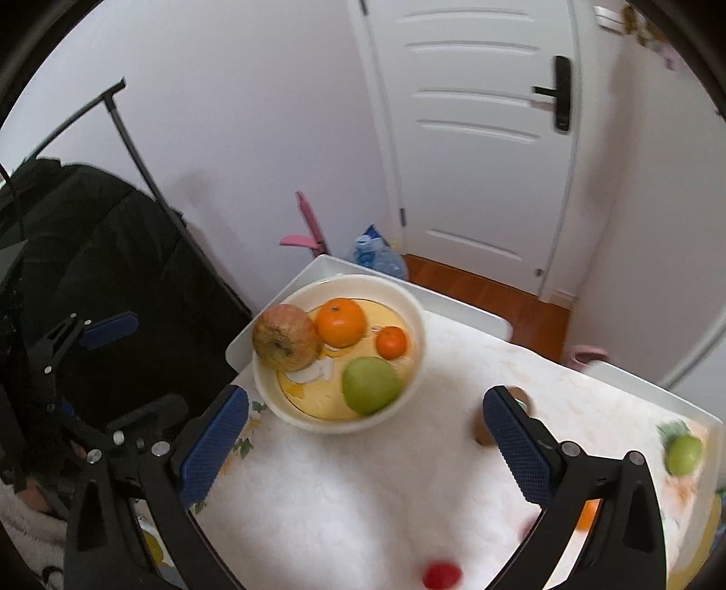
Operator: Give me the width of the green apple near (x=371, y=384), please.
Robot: about 5.0 cm
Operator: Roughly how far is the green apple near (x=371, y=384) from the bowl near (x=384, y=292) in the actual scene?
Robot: about 13.3 cm
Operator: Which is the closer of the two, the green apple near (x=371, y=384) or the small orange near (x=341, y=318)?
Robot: the green apple
